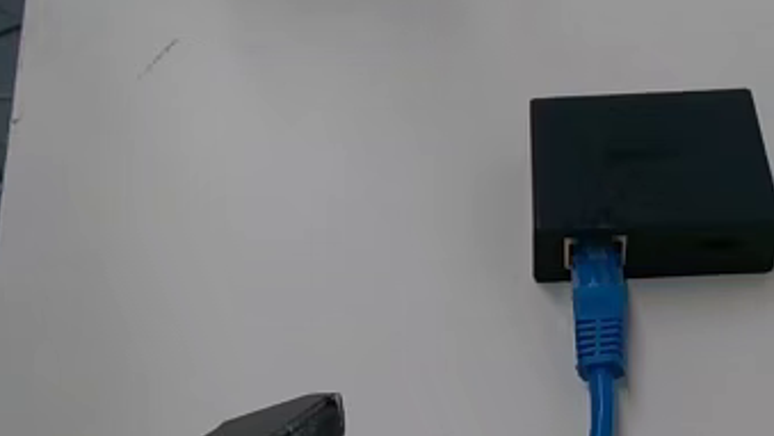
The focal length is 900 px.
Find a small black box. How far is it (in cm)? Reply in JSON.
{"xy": [651, 172], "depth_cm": 19.7}
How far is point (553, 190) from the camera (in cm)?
19.4
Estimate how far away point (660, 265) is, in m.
0.200
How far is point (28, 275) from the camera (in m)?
0.213
